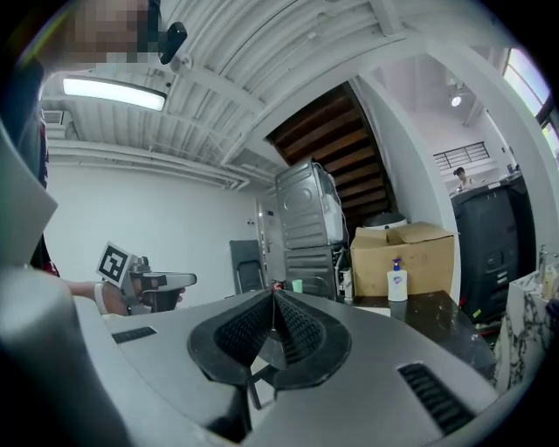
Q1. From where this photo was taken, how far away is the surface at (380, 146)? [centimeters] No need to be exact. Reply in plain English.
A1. Relative to the camera, the surface at (380, 146) sits at a depth of 164 cm.

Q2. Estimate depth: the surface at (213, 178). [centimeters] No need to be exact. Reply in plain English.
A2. Along the camera's viewing axis, the surface at (213, 178) is 226 cm out.

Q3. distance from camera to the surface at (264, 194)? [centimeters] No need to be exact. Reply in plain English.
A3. The estimated depth of the surface at (264, 194) from the camera is 324 cm.

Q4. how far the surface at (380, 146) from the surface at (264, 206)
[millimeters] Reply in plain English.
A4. A string stretched from the surface at (380, 146) to the surface at (264, 206) would measure 2627 mm.

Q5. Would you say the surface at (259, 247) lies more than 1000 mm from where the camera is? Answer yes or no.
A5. Yes

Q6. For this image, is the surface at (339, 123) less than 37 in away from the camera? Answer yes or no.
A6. No

